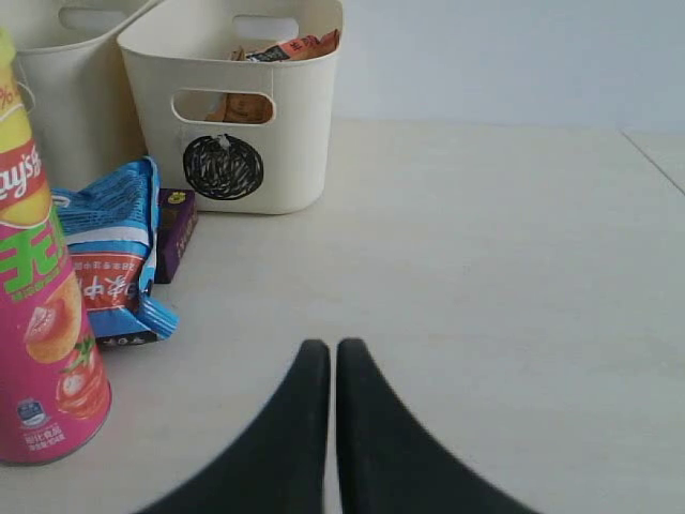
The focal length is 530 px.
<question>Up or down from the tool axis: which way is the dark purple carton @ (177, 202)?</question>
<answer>Down</answer>
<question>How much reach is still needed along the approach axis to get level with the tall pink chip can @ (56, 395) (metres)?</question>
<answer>0.110 m</answer>
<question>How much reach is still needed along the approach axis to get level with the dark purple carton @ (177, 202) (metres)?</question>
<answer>0.313 m</answer>
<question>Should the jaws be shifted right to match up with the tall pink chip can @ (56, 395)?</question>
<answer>No</answer>
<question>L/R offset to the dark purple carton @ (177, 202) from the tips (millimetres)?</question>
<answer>129 mm to the left</answer>
